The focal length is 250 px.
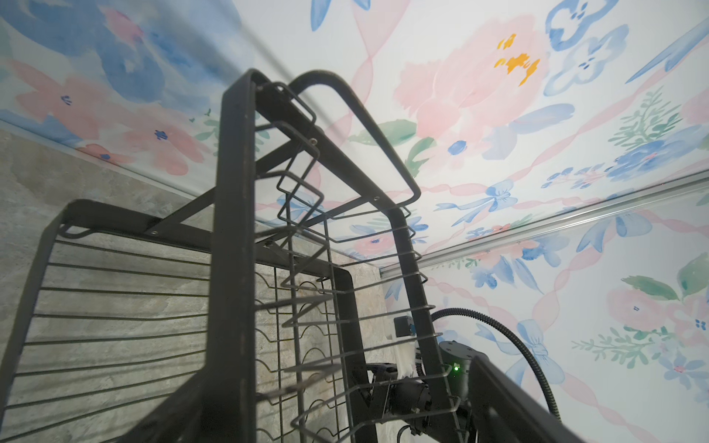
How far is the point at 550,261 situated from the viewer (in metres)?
0.681

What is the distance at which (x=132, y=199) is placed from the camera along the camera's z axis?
273 millimetres

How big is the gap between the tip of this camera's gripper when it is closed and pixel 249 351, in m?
0.041

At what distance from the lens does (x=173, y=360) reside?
26.0 centimetres

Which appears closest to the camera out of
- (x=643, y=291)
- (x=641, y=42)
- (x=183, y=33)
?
(x=183, y=33)

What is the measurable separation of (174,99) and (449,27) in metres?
0.260

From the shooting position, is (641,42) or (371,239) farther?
(371,239)

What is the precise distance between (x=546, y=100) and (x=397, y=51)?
0.739 feet

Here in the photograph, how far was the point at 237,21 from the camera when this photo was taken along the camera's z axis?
0.189m

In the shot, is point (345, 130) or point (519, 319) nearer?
point (345, 130)

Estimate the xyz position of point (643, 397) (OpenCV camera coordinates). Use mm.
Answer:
(639, 342, 537)

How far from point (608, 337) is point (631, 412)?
0.141 meters

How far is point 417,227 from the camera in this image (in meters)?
0.621

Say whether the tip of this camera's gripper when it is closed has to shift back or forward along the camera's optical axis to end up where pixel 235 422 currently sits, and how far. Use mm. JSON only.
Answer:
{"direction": "back", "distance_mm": 30}

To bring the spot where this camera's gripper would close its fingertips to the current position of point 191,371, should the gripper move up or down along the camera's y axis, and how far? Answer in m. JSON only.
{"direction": "down", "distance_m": 0.096}

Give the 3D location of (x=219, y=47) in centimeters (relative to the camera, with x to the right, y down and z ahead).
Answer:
(-10.6, -13.8, 20.2)

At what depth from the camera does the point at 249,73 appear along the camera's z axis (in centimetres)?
10.6

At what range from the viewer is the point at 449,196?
19.95 inches

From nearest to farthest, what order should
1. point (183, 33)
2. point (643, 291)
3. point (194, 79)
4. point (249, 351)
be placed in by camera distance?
point (249, 351) → point (183, 33) → point (194, 79) → point (643, 291)

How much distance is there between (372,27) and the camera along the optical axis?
21.0cm

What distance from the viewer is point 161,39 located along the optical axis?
0.191 metres

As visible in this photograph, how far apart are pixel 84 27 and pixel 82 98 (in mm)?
67

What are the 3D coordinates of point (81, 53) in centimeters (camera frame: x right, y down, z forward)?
(-20.4, -12.5, 19.0)

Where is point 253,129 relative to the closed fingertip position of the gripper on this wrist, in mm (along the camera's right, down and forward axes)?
(-37, -87, 4)

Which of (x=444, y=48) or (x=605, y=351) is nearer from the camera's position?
(x=444, y=48)

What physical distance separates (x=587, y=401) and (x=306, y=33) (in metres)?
0.874

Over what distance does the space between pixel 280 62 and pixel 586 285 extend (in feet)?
2.717
